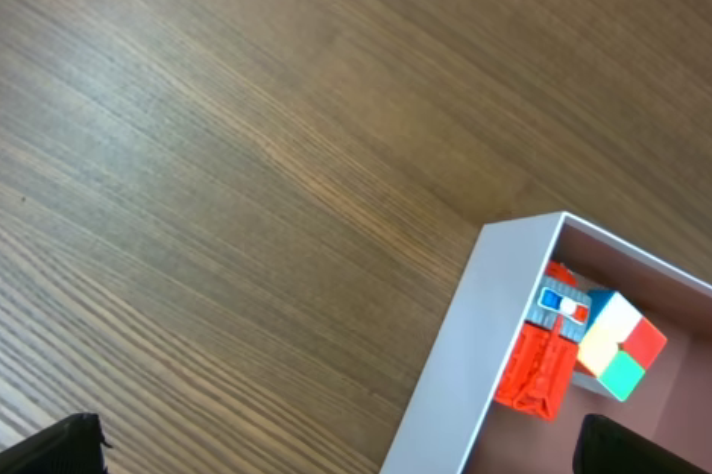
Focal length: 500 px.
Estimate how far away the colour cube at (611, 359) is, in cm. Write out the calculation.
Physical span ≈ 5.7 cm
Edge pixels: (600, 391), (632, 306)
Span in the image = √((632 − 600)² + (391 − 306)²) = 91 px
Distance = focal length × physical span / span in the image = 500 × 5.7 / 91 = 31.3 cm
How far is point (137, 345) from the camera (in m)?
0.301
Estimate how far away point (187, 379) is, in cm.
30.6
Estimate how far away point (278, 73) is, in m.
0.317
